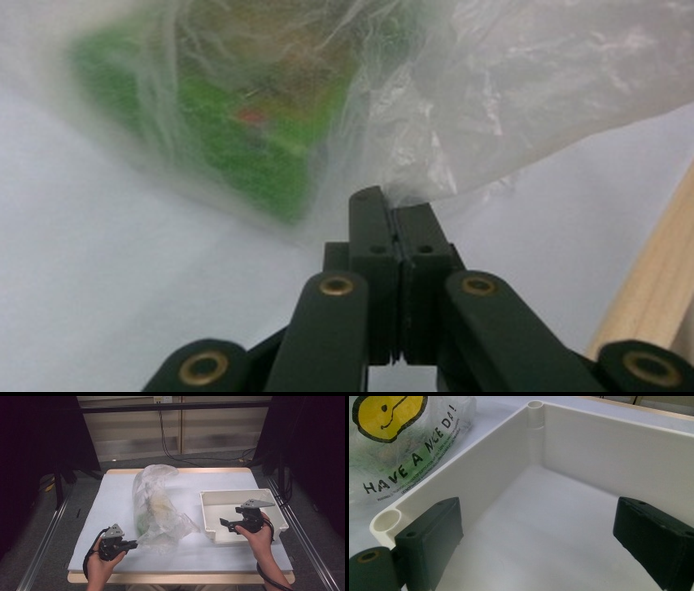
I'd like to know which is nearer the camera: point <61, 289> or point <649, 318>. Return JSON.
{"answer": "point <61, 289>"}
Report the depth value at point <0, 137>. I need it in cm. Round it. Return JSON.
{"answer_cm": 17}
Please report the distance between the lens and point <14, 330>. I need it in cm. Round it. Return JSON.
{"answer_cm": 13}
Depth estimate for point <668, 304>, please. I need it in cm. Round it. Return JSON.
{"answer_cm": 18}
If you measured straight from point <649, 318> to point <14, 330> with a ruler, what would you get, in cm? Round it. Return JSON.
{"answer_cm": 24}
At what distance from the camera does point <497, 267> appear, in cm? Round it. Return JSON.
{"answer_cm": 17}
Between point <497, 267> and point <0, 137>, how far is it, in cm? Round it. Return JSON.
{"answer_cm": 21}
